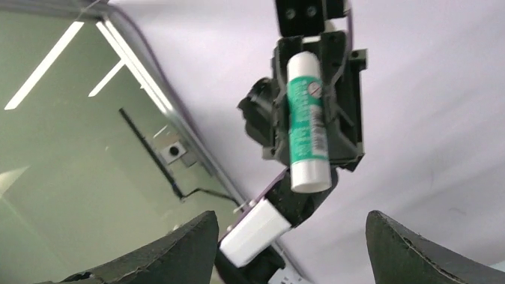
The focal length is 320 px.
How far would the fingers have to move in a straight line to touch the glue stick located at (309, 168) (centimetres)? About 2.7 cm straight-line.
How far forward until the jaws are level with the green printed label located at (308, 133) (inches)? Still 1.6 in.
